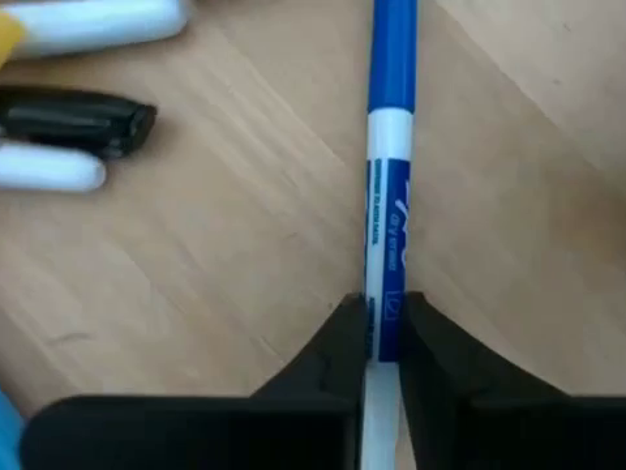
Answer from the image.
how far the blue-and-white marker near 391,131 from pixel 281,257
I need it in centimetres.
around 3.5 centimetres

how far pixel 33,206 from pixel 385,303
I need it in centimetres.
around 7.8 centimetres

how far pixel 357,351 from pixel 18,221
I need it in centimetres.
around 7.7 centimetres

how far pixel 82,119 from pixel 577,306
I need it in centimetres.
around 11.0 centimetres

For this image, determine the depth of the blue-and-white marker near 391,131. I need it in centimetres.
around 8.5 centimetres

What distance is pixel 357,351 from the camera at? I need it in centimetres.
around 7.1 centimetres

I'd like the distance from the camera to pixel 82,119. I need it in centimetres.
around 8.7 centimetres

